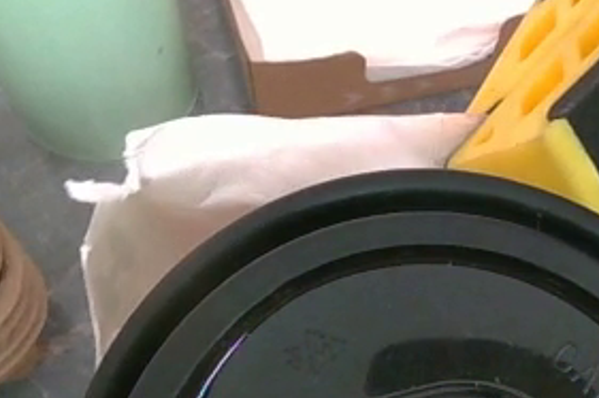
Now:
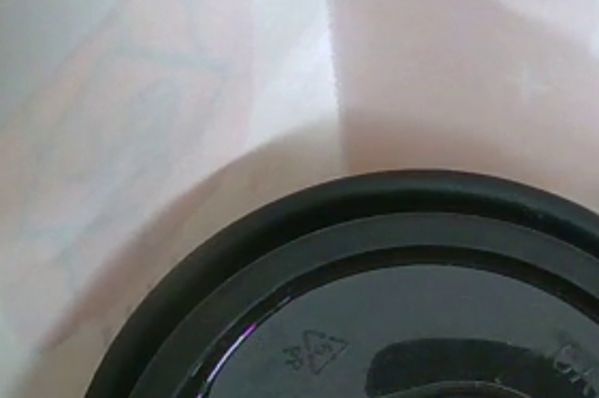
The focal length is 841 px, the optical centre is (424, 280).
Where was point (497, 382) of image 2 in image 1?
moved
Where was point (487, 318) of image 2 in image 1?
moved
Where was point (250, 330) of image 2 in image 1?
moved
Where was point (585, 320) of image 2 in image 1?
moved
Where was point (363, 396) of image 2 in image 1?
moved
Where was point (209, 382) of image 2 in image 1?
moved
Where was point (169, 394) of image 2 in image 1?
moved
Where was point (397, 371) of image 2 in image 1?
moved
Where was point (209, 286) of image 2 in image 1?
on the gripper
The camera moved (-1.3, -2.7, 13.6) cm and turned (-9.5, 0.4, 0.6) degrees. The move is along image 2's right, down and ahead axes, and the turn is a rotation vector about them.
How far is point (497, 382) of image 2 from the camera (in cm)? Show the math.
Match in image 1: it moved, so can't triangulate
Estimated depth ~ 8.9 cm
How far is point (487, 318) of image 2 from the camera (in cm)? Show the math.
Match in image 1: it moved, so can't triangulate
Estimated depth ~ 9.1 cm
